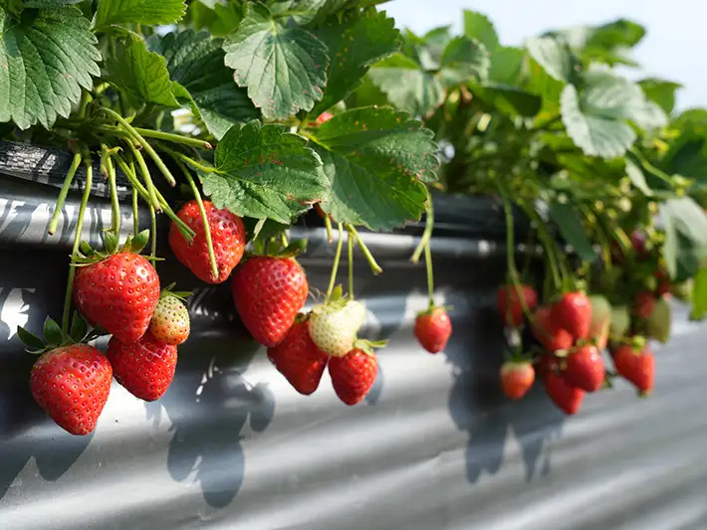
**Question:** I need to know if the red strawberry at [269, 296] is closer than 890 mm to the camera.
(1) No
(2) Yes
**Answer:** 2

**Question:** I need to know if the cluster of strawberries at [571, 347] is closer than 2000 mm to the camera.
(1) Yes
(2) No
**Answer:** 1

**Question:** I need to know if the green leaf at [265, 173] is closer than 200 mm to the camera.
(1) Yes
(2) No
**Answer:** 2

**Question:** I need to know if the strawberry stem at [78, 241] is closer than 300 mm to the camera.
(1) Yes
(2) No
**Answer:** 2

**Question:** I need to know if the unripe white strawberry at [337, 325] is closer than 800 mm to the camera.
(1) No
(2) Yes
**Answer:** 2

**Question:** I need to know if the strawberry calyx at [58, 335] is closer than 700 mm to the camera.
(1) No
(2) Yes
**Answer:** 2

